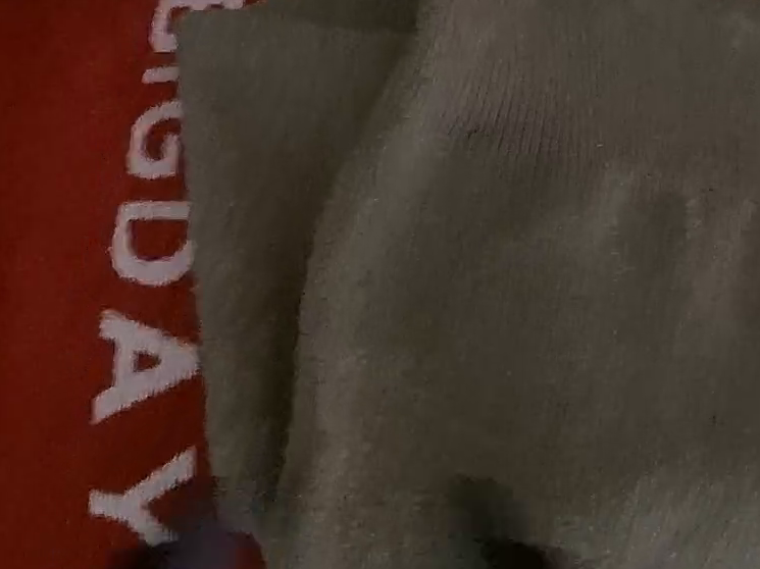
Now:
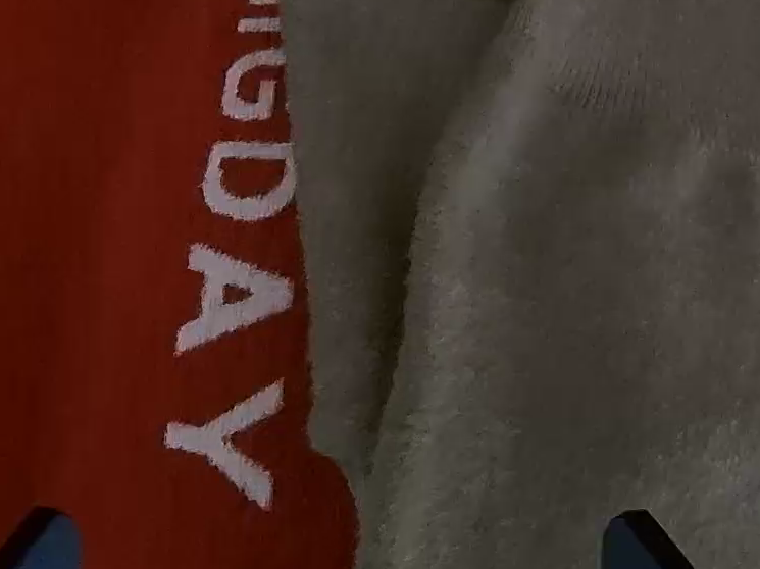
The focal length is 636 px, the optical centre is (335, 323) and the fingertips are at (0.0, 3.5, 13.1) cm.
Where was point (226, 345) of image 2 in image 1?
[140, 413]
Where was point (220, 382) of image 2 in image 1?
[137, 450]
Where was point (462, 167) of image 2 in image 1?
[352, 226]
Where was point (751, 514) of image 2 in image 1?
[684, 562]
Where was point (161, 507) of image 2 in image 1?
out of view
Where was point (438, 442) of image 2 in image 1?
[334, 517]
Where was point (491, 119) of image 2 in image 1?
[382, 172]
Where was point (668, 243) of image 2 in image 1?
[586, 285]
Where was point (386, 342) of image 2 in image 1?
[277, 417]
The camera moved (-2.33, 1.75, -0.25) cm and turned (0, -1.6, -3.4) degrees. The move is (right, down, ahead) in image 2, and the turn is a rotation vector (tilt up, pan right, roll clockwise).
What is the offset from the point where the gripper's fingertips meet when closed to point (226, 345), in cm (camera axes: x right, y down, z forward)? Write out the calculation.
Match in image 1: (140, 413)
Lens distortion: too large to triangulate
Depth ≈ 18.8 cm
Right of the camera = (x - centre x) * depth / focal length = (226 - 335) * 18.8 / 636 = -3.2 cm
Down from the camera = (y - centre y) * depth / focal length = (345 - 323) * 18.8 / 636 = 0.7 cm
From the fingertips = (right, down, depth) - fingertips = (-3.2, 0.7, 18.8) - (0.0, 3.5, 13.1) = (-3.2, -2.8, 5.7) cm
Between the fingers? no
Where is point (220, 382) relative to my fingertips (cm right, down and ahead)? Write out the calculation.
Match in image 1: (137, 450)
Lens distortion: too large to triangulate
Depth ≈ 18.6 cm
Right of the camera = (x - centre x) * depth / focal length = (220 - 335) * 18.6 / 636 = -3.4 cm
Down from the camera = (y - centre y) * depth / focal length = (382 - 323) * 18.6 / 636 = 1.7 cm
From the fingertips = (right, down, depth) - fingertips = (-3.4, 1.7, 18.6) - (0.0, 3.5, 13.1) = (-3.4, -1.8, 5.5) cm
Between the fingers? no
